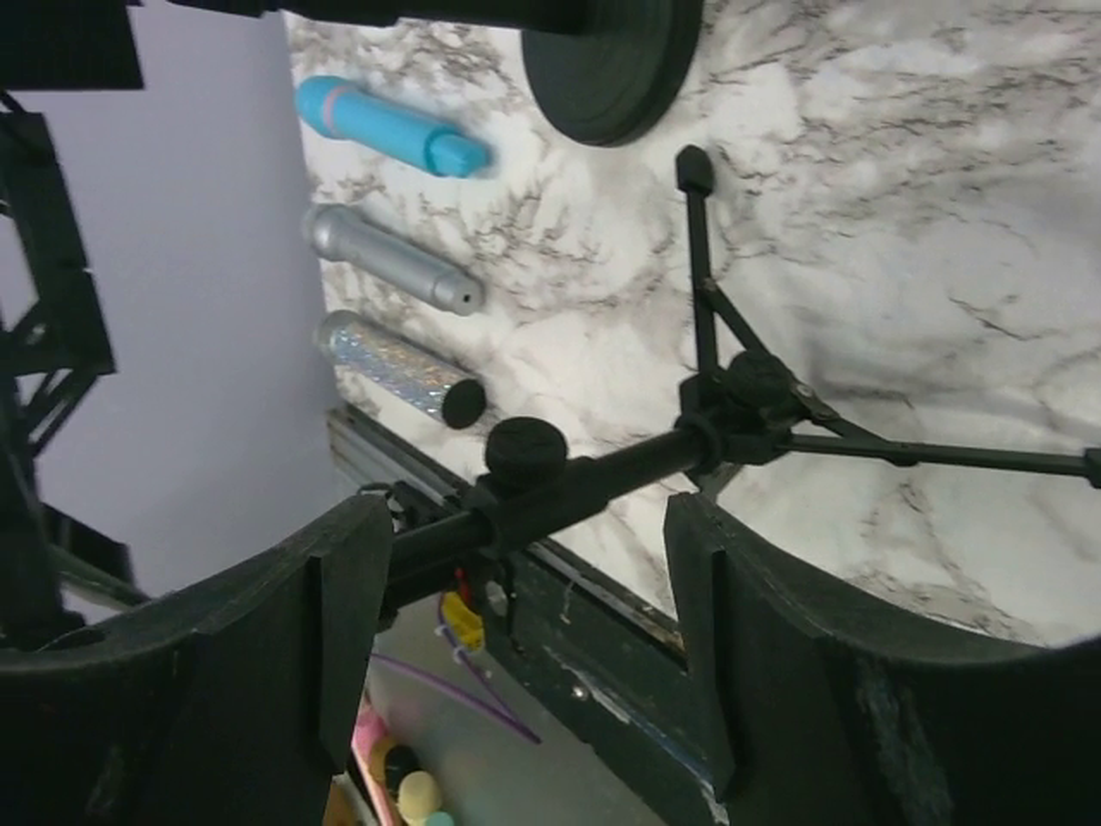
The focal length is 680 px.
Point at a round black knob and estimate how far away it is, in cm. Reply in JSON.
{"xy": [525, 448], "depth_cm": 17.5}
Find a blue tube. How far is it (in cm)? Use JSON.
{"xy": [341, 112], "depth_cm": 48.4}
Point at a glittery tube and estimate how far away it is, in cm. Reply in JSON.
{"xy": [399, 365], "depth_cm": 51.5}
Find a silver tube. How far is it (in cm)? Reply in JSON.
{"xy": [334, 228], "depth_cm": 54.6}
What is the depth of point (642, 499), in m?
0.37
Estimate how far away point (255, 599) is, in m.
0.09
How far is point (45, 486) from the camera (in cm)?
64.4
